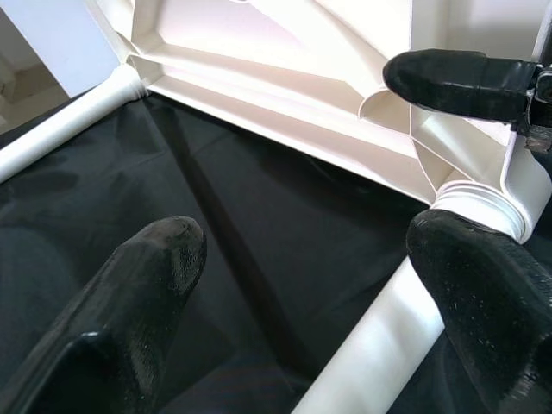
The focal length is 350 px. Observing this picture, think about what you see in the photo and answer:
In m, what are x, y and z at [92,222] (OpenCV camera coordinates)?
(-0.171, 0.016, 0.320)

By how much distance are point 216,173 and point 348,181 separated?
0.409 feet

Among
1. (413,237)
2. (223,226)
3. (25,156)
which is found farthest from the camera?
(25,156)

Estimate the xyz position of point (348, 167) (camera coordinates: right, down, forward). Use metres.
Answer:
(0.050, -0.027, 0.255)

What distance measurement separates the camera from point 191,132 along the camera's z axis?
385 mm

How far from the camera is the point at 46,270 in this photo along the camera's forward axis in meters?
0.291

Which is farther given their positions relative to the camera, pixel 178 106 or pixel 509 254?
pixel 178 106

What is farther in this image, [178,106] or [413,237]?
[178,106]

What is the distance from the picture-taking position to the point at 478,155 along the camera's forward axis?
18.0cm

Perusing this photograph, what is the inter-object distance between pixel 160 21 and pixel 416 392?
406 mm

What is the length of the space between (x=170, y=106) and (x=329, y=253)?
0.299 metres

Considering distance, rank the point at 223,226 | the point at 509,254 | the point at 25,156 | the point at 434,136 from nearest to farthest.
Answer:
the point at 509,254
the point at 434,136
the point at 223,226
the point at 25,156

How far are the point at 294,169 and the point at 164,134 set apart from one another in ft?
0.579

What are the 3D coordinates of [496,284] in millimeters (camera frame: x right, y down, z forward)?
(40, 14, 64)

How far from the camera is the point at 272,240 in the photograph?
0.257 metres

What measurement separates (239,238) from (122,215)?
12.3 cm

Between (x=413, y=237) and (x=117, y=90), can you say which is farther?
(x=117, y=90)

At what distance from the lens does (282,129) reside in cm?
29.6

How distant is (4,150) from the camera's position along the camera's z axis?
1.292 ft

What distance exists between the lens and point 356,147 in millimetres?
256

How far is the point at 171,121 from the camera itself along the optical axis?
16.06 inches

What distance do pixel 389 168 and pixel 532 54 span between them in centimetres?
10.7

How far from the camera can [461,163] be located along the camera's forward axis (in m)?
0.180
